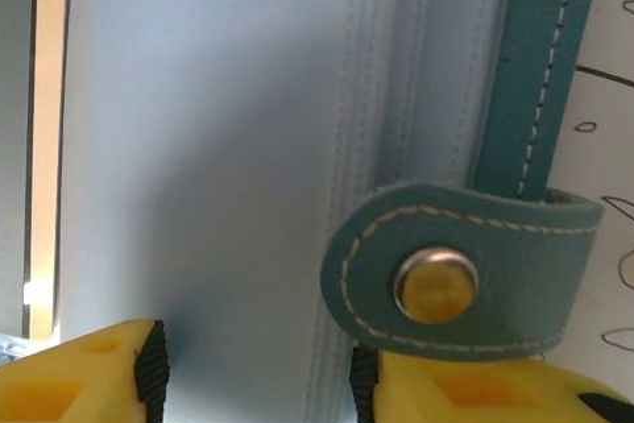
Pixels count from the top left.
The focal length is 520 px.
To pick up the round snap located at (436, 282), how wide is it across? Around 1.1 cm across.
